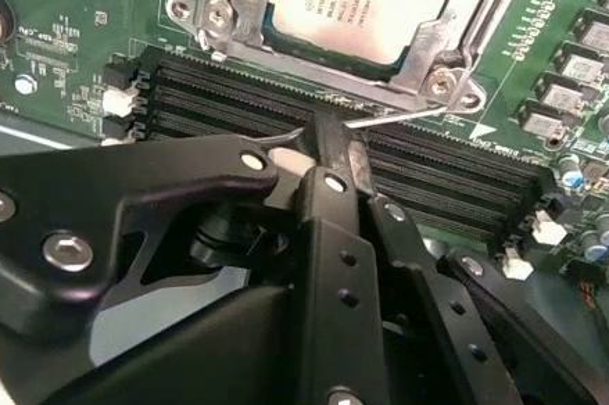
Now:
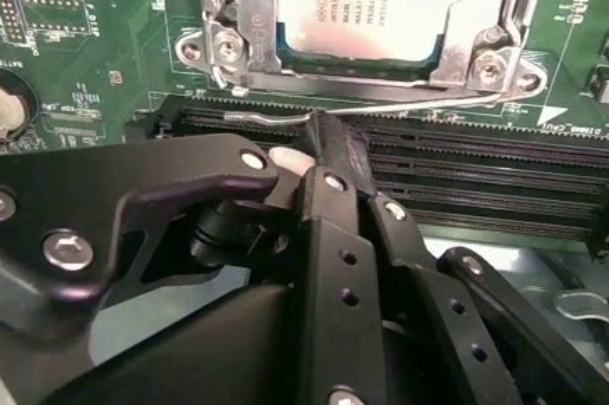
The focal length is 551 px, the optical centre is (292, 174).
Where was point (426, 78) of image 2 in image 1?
[386, 80]
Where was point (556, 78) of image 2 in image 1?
[493, 102]
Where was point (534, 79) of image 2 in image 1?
[475, 99]
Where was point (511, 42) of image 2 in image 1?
[463, 64]
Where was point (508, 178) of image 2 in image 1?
[437, 179]
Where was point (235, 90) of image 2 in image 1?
[214, 55]
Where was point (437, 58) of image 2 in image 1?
[400, 66]
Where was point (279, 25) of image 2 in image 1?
[269, 6]
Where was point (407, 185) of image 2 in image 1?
hidden
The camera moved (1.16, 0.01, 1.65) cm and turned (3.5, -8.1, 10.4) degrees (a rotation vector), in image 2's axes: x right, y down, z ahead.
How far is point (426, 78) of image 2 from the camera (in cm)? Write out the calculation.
Same point in image 1: (386, 80)
Lens distortion: small
Without the rotation = (386, 80) rotated by (-3.5, 8.1, -10.4) degrees = (451, 89)
Parallax in x = 451 − 426 = 25 px
Pixels from centre = 451 − 292 = 159 px
Depth = (focal length × move right − pixels from centre × move ahead) / parallax = (551 × 1.16 − 159 × 1.65) / 25 = (639.16 − 262.35) / 25 = 376.81 / 25 = 15.1 cm
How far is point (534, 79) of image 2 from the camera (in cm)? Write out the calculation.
Same point in image 1: (475, 99)
Lens distortion: small
Without the rotation = (475, 99) rotated by (-3.5, 8.1, -10.4) degrees = (549, 89)
Parallax in x = 549 − 534 = 15 px
Pixels from centre = 549 − 292 = 257 px
Depth = (focal length × move right − pixels from centre × move ahead) / parallax = (551 × 1.16 − 257 × 1.65) / 15 = (639.16 − 424.05) / 15 = 215.11 / 15 = 14.3 cm
